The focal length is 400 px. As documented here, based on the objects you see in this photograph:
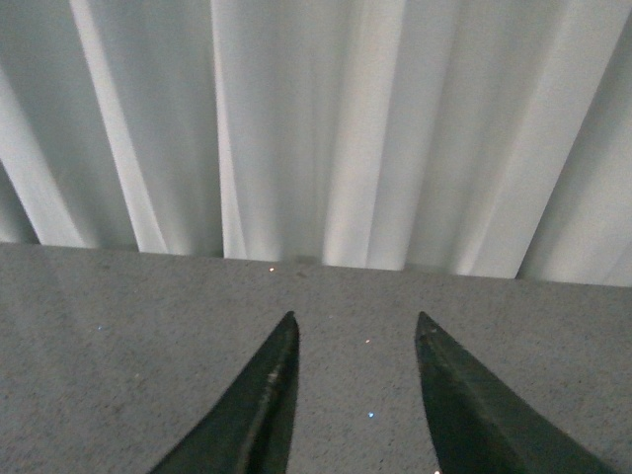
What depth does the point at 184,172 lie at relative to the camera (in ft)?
1.760

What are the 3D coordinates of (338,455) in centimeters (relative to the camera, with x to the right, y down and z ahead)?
(2.0, 19.1, 35.2)

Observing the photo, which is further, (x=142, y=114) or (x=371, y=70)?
(x=142, y=114)

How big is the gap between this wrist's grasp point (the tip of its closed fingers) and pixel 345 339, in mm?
379

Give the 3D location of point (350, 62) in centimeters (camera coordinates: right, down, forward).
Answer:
(3.8, -19.8, 43.1)

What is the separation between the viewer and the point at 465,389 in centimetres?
7.2

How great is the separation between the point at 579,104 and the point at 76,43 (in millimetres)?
561

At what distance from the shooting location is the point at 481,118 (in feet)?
1.526

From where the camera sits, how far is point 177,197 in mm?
549

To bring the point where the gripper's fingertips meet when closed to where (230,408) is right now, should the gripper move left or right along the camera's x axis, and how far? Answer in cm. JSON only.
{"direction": "left", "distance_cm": 2.3}

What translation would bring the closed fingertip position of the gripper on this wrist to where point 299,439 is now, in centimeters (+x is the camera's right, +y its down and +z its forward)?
(-2.4, 16.2, 26.3)

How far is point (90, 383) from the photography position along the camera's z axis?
408 mm

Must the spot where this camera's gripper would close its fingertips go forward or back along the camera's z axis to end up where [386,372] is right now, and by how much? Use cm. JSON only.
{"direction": "forward", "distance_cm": 32.7}

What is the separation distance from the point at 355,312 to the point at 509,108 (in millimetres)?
301

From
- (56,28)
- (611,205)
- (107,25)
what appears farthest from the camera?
(611,205)

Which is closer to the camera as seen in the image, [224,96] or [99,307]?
[224,96]

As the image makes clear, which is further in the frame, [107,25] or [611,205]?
[611,205]

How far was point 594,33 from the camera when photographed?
14.88 inches

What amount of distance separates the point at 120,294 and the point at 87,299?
0.041m

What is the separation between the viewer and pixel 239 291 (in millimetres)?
535

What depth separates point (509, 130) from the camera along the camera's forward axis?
45.2cm

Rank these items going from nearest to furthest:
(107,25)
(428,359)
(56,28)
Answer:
(428,359), (107,25), (56,28)

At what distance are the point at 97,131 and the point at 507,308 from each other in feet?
1.931

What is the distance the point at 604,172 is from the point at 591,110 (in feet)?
0.258

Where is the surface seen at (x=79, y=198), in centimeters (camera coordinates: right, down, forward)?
(-34.0, -6.3, 56.3)

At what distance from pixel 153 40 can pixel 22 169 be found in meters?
0.263

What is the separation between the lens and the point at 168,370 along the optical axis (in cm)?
42.5
